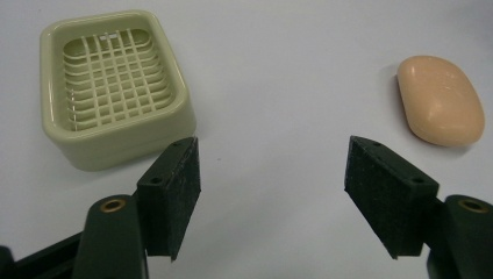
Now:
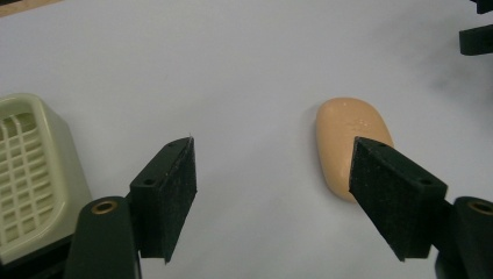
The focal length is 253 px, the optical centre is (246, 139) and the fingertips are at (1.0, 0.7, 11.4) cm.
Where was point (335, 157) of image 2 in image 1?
[418, 106]
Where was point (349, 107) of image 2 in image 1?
[430, 66]
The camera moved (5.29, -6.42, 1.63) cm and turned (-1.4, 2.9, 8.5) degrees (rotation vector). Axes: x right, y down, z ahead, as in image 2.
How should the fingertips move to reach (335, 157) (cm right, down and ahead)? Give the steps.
Same point in image 1: (418, 106)
Lens distortion: small
Corrected for the turn = (418, 106) rotated by (1.4, -2.9, -8.5) degrees = (394, 77)
Shift in y = 77 − 157 = -80 px
Pixels from centre = 77 − 139 = -62 px
Depth = (focal length × move down − pixels from centre × move ahead) / shift = (253 × (-6.42) − (-62) × 1.63) / (-80) = (-1624.26 − (-101.06)) / (-80) = -1523.2 / (-80) = 19.0 cm
Right of the camera = (x − centre x) × depth / focal length = (335 − 246) × 19.0 / 253 = 6.7 cm
Down from the camera = (y − centre y) × depth / focal length = (157 − 139) × 19.0 / 253 = 1.4 cm
From the fingertips = (right, down, depth) − fingertips = (6.7, 1.4, 19.0) − (1.0, 0.7, 11.4) = (5.7, 0.7, 7.6) cm
Between the fingers? no
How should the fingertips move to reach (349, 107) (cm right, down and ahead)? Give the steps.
Same point in image 1: (430, 66)
Lens distortion: small
Corrected for the turn = (430, 66) rotated by (1.4, -2.9, -8.5) degrees = (400, 37)
Shift in y = 37 − 107 = -70 px
Pixels from centre = 37 − 139 = -102 px
Depth = (focal length × move down − pixels from centre × move ahead) / shift = (253 × (-6.42) − (-102) × 1.63) / (-70) = (-1624.26 − (-166.26)) / (-70) = -1458 / (-70) = 20.8 cm
Right of the camera = (x − centre x) × depth / focal length = (349 − 246) × 20.8 / 253 = 8.5 cm
Down from the camera = (y − centre y) × depth / focal length = (107 − 139) × 20.8 / 253 = -2.6 cm
From the fingertips = (right, down, depth) − fingertips = (8.5, -2.6, 20.8) − (1.0, 0.7, 11.4) = (7.5, -3.3, 9.4) cm
Between the fingers? no
